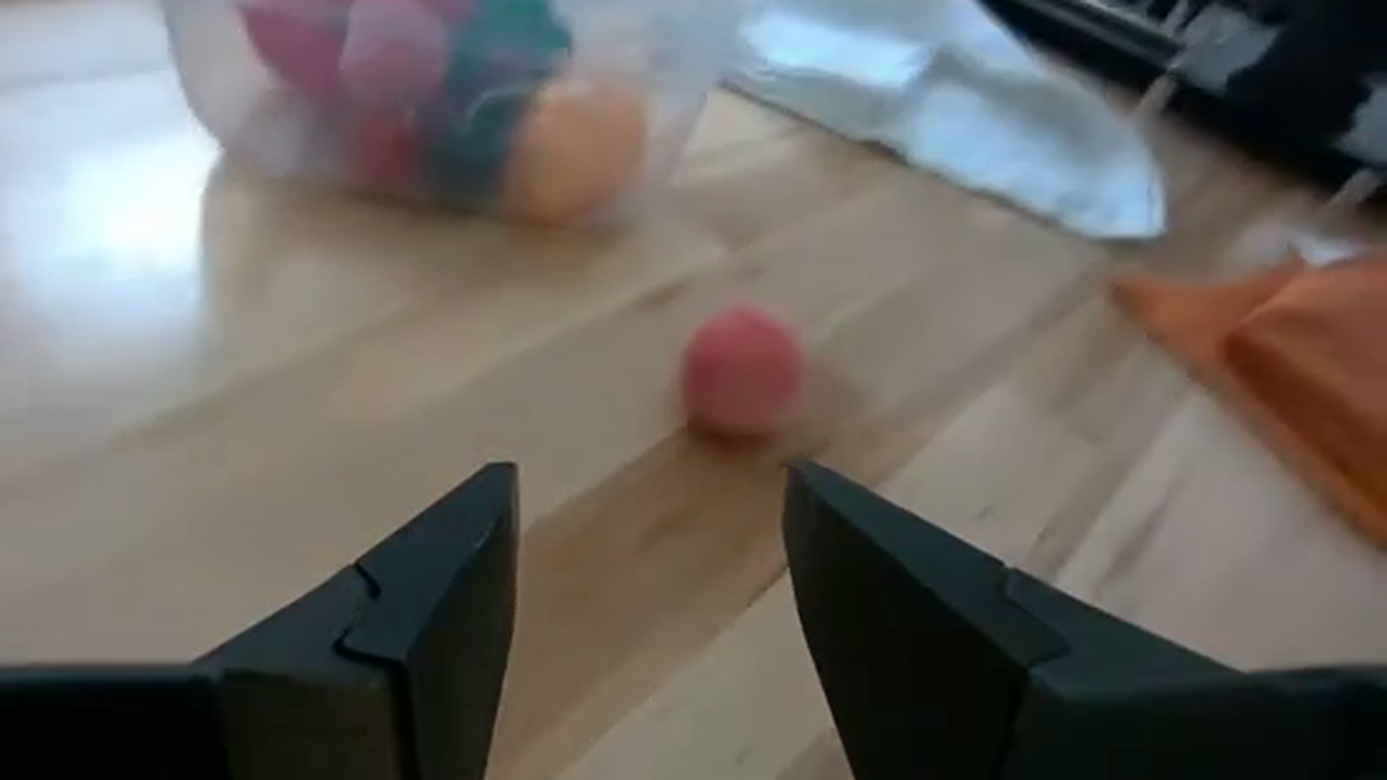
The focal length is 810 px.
The width across the round pink toy fruit @ (745, 353) works out to 3cm.
The round pink toy fruit @ (745, 353) is at a depth of 20cm.
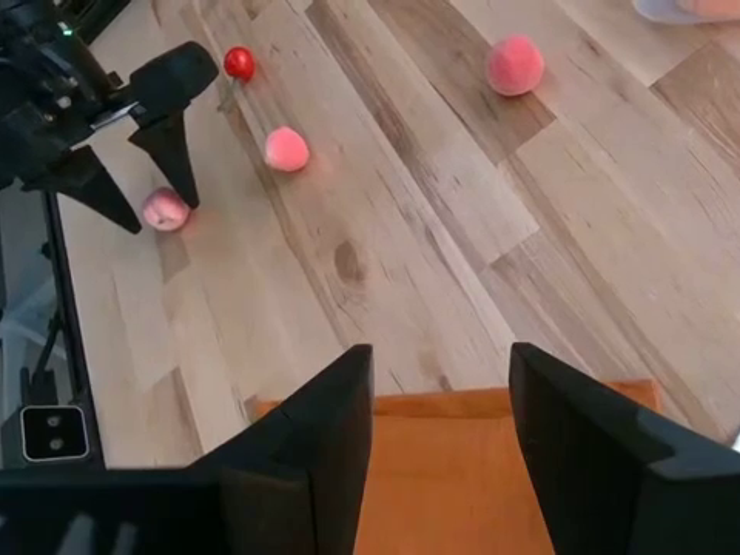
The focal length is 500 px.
The width across the pink fruit @ (517, 63) works out to 3cm.
The pink fruit @ (517, 63) is at a depth of 28cm.
